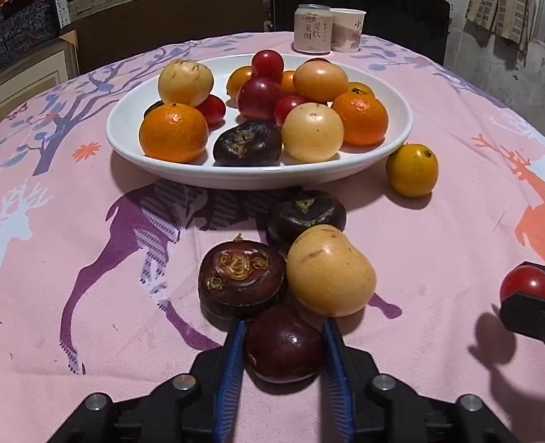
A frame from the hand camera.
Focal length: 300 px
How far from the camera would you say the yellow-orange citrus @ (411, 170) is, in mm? 167 mm.
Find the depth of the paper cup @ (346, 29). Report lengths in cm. 43.2 cm.
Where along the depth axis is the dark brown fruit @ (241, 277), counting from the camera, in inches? 4.7 in.
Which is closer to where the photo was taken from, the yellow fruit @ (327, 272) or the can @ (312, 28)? The yellow fruit.
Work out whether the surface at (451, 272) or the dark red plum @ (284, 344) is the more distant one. The surface at (451, 272).
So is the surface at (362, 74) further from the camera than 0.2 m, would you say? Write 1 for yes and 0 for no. 1
